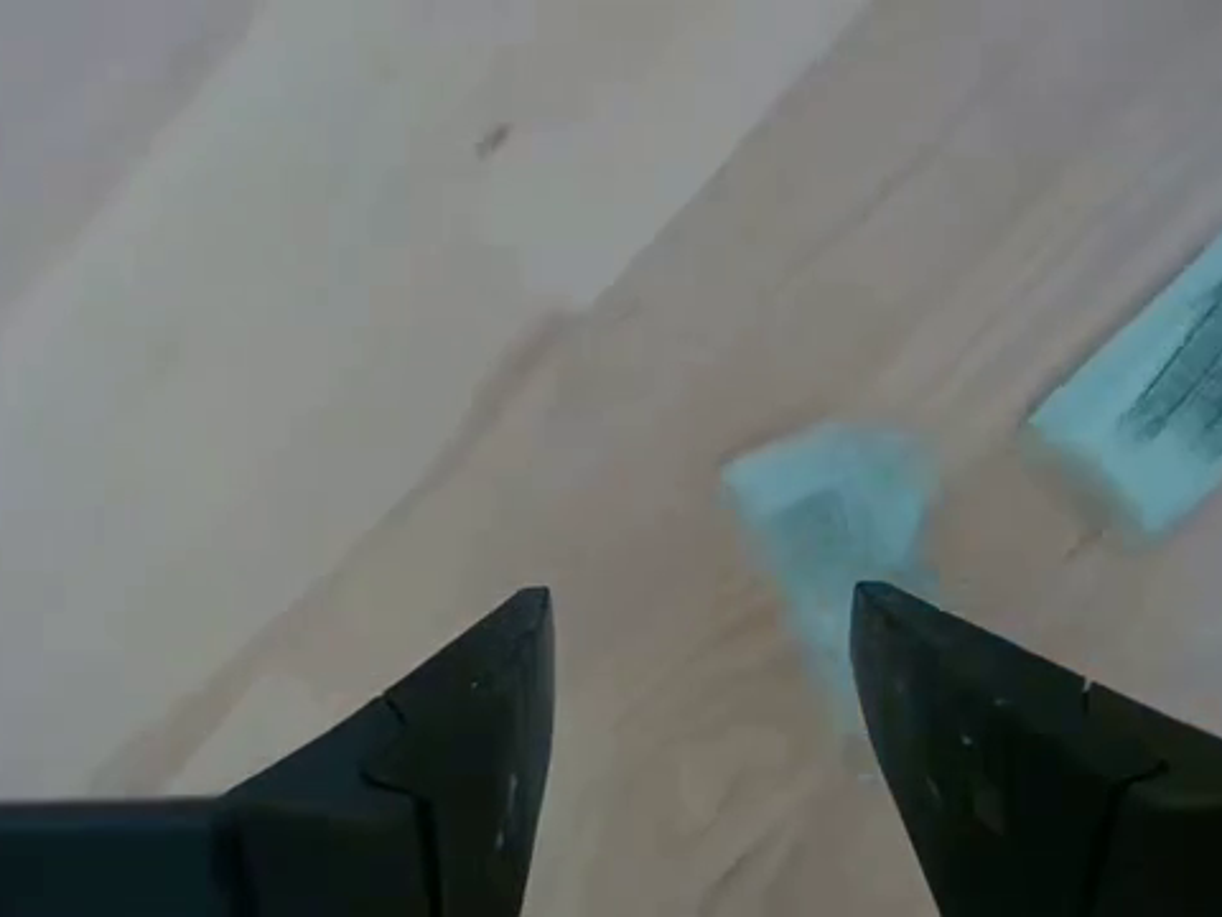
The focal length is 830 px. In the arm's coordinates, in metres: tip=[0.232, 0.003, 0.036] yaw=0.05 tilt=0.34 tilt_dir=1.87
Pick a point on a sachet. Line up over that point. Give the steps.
Sachet: pixel (823, 518)
Going straight down, the gripper lands at: (696, 562)
Error right in the image: about 0.023 m
Error up in the image: about 0.009 m
Image right, in the arm's axes = (cos(yaw), sin(yaw)) = (cos(0.05), sin(0.05)) = (0.999, 0.050)
Image up, in the arm's axes = (-sin(yaw), cos(yaw)) = (-0.050, 0.999)
Move = error right * image right + error up * image up = 0.023 * (0.999, 0.050) + 0.009 * (-0.050, 0.999) = (0.023, 0.010) m
Target = tip + move = (0.232, 0.003) + (0.023, 0.010) = (0.255, 0.013) m
Distance to move = sqrt(0.023^2 + 0.010^2) = 0.025 m
Lined up before moving (within 0.02 m)? 0.025 >= 0.02, so no
